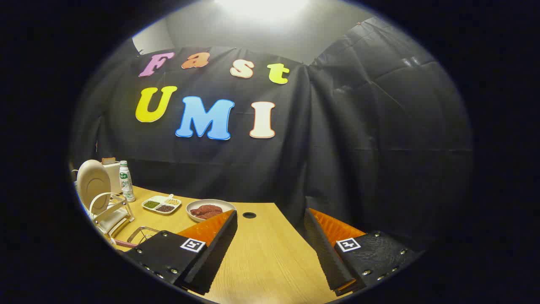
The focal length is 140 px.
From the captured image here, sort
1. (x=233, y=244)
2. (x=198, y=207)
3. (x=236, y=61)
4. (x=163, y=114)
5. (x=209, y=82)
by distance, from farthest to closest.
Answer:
(x=236, y=61) → (x=209, y=82) → (x=163, y=114) → (x=198, y=207) → (x=233, y=244)

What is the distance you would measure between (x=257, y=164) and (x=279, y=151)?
0.16 meters

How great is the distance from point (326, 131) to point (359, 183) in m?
0.42

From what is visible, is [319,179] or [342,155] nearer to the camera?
[342,155]

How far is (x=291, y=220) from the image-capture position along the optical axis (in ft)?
2.75

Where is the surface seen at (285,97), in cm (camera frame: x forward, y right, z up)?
(94.4, 9.4, 51.8)

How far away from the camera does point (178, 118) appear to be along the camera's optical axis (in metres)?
0.69

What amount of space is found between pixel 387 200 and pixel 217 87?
1241 millimetres

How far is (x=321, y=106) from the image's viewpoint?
878 mm

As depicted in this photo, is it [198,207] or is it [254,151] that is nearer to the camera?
[198,207]

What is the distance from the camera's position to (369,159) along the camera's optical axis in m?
0.55

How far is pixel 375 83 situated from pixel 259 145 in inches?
31.86

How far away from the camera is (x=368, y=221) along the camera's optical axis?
1.576 feet

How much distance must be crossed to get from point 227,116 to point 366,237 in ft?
2.97

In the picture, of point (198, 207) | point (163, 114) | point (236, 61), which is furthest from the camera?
point (236, 61)

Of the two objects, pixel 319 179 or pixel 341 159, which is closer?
pixel 341 159

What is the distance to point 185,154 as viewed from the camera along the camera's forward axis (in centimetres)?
70.6

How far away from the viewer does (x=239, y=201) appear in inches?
31.23

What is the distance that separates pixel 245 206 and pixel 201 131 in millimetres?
562

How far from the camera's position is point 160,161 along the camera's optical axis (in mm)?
634

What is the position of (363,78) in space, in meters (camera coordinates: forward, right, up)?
(0.517, 0.499, 0.501)

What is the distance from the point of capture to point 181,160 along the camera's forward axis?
2.276ft

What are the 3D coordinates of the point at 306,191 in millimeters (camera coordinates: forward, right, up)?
(842, 209, -247)
